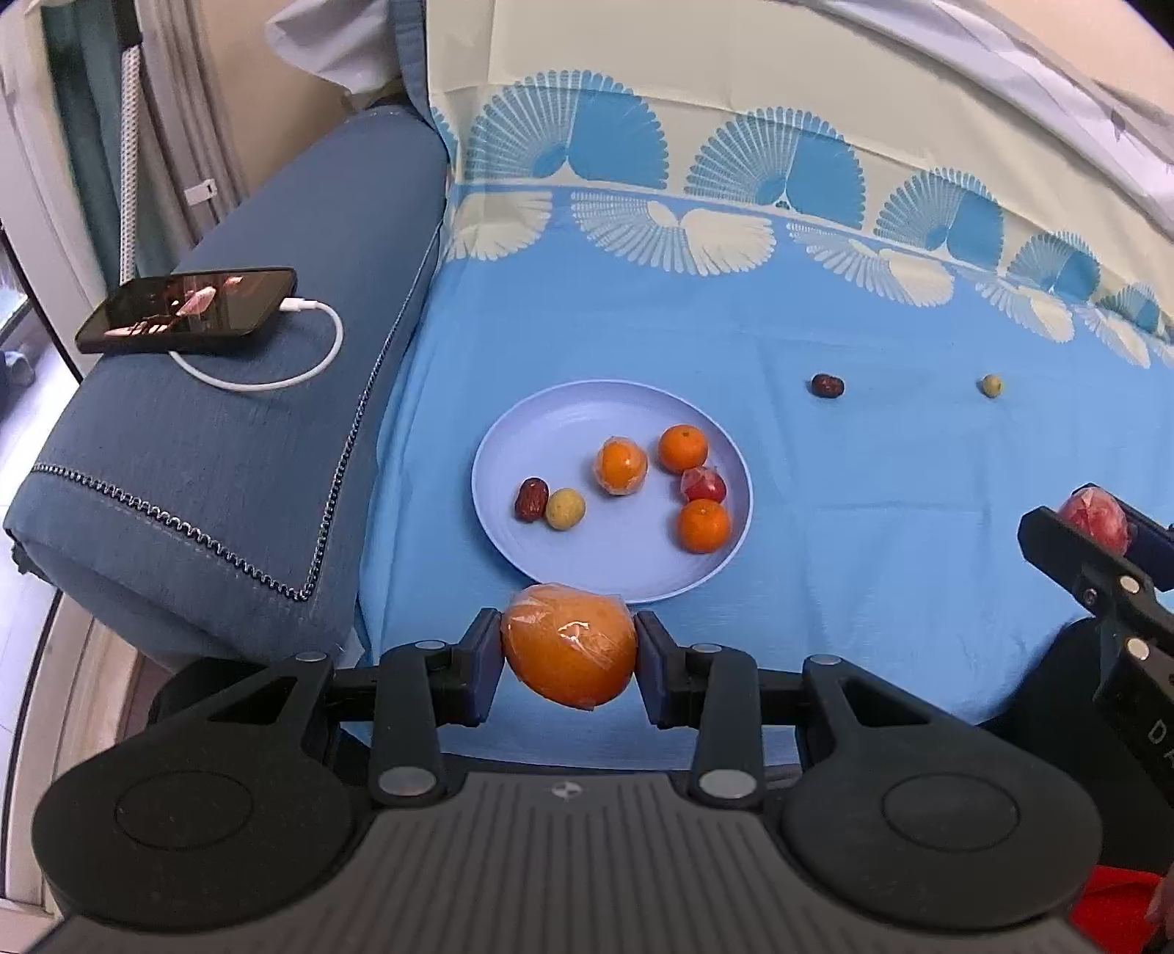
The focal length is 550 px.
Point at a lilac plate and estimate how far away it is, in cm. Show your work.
Location: (621, 551)
Edges: (476, 455), (750, 520)
Apparent size = sqrt((750 - 476)^2 + (520 - 455)^2) = 282 px
Real size: about 20.1 cm
Depth = focal length * real size / apparent size = 550 * 20.1 / 282 = 39.2 cm
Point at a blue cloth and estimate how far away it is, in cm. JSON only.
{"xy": [878, 555], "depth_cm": 37.3}
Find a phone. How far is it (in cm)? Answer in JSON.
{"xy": [197, 312], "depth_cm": 26.8}
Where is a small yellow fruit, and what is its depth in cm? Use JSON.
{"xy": [564, 508], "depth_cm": 37.0}
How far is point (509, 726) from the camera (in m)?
0.30
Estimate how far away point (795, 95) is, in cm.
54.6
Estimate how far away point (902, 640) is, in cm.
33.0
